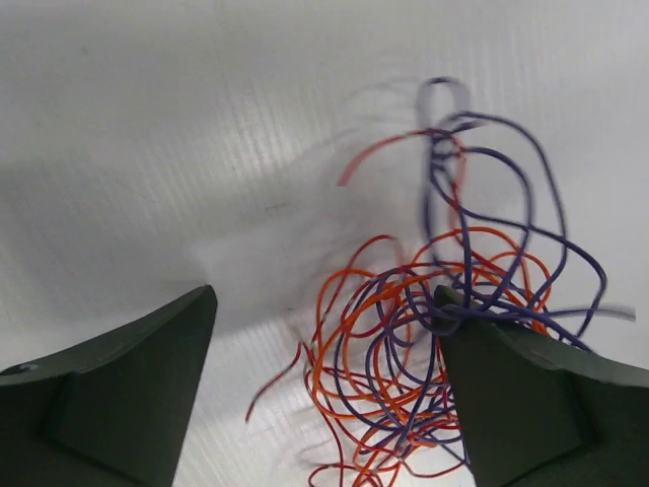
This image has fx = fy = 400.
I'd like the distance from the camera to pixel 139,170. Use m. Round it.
Estimated at 0.13 metres.

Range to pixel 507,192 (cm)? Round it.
Its depth is about 18 centimetres.

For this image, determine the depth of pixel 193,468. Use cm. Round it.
Its depth is about 17 centimetres.

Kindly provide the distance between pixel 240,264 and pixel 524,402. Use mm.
My estimate is 106 millimetres.

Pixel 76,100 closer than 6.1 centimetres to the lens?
Nope

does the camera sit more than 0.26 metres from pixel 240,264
Nope

